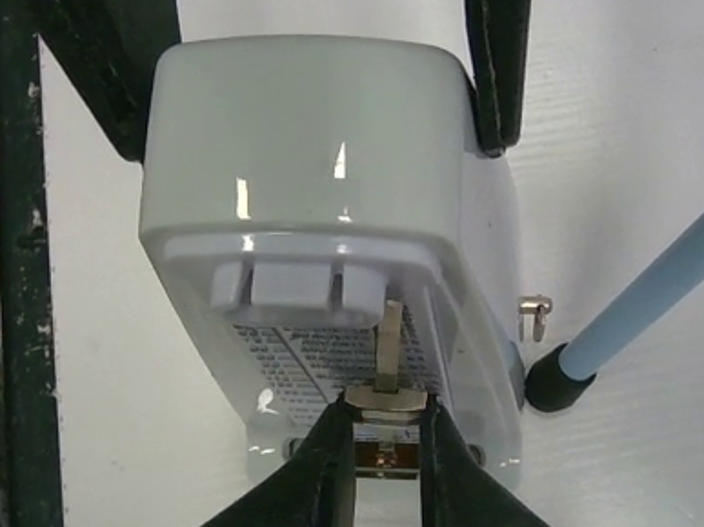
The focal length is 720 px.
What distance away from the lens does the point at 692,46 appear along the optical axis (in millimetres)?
284

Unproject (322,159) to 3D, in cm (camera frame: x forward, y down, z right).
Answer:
(8.5, -1.2, -0.3)

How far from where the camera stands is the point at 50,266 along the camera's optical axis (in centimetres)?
31.3

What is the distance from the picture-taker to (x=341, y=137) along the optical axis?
0.279 feet

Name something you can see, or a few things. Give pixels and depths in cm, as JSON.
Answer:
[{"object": "small metal weight", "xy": [384, 402], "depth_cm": 13.8}]

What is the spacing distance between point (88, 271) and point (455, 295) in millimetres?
246

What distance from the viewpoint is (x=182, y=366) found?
29.0 centimetres

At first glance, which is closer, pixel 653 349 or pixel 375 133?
pixel 375 133

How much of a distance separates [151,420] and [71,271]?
0.07m

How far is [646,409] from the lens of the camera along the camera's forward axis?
251 mm

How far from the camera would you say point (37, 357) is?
1.038 ft

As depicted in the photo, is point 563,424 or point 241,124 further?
point 563,424

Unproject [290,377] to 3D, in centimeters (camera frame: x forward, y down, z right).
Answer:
(13.8, 2.2, -1.2)

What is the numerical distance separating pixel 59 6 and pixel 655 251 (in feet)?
0.76

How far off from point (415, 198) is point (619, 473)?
8.05 inches

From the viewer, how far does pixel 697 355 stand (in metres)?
0.25

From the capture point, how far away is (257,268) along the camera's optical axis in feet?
0.29

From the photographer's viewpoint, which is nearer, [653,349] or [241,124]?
[241,124]
